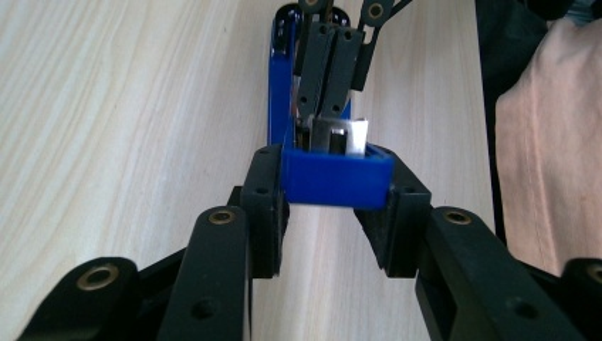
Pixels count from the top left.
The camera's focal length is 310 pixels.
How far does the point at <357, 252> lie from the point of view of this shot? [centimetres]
Approx. 17.6 centimetres
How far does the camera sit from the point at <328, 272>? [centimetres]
Approx. 17.1 centimetres
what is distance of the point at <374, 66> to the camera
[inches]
Approx. 8.8 inches
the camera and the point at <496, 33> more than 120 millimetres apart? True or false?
True
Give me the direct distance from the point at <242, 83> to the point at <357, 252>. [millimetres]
Approx. 133 millimetres
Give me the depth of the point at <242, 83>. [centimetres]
Approx. 21.1 centimetres
